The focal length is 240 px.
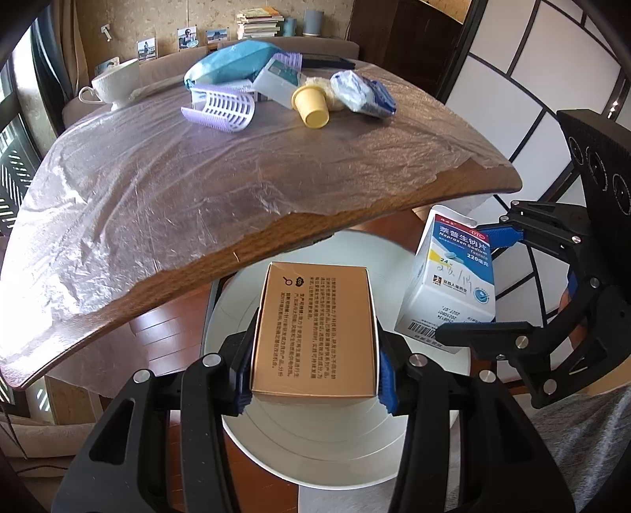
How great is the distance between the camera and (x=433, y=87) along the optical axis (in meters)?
1.418

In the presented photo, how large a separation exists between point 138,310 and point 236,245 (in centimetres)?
6.8

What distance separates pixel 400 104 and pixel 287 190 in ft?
0.810

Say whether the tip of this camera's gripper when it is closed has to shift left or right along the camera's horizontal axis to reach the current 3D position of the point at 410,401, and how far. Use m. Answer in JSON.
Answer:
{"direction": "right", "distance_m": 0.029}

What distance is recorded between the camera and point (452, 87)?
31.25 inches

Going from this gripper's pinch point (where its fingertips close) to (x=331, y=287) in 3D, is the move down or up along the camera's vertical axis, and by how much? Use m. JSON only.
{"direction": "up", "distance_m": 0.024}

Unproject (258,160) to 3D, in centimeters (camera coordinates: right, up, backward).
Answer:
(-4.1, 7.4, -16.8)

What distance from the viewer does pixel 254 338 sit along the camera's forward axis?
8.1cm

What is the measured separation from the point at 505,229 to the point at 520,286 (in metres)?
1.253

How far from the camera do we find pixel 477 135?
0.899ft

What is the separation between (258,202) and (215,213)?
2.8 cm

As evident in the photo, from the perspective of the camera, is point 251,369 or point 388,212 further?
point 388,212

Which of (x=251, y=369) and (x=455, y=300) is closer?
(x=251, y=369)

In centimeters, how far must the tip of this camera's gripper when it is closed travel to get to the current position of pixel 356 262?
16.0

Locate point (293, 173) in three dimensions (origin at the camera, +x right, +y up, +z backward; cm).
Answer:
(-1.4, 6.1, -16.4)

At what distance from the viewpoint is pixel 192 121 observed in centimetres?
19.1

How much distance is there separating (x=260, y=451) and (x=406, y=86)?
56.1 centimetres

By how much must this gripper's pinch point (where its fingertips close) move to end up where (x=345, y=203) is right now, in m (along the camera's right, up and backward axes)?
(0.021, 0.072, -0.025)

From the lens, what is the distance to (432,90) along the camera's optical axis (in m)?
1.445

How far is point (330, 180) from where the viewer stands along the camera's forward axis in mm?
164

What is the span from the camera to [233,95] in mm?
169

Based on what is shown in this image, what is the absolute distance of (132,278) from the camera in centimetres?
11.1

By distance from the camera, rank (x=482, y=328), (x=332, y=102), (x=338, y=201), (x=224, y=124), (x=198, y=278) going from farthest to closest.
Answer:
1. (x=332, y=102)
2. (x=224, y=124)
3. (x=338, y=201)
4. (x=198, y=278)
5. (x=482, y=328)

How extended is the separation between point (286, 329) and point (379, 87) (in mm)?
280

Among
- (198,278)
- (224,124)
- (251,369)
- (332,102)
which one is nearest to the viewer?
(251,369)

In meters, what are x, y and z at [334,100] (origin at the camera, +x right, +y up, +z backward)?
(0.022, 0.170, -0.219)

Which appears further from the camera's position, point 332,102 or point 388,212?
point 332,102
